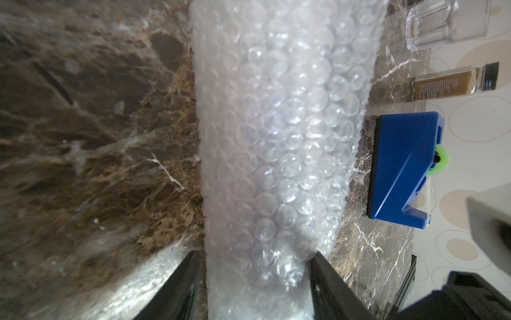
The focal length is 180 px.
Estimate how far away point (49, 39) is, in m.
0.069
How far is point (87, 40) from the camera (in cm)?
7.6
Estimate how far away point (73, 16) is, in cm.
7.2
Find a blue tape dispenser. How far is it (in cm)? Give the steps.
Position in the image: (400, 166)
Edge pixels: (396, 222), (411, 113)
Apparent span = sqrt((411 - 396)^2 + (222 - 113)^2) = 110 px
True span ≈ 14.6 cm
Distance = focal length * true span / apparent span = 180 * 14.6 / 110 = 23.9 cm
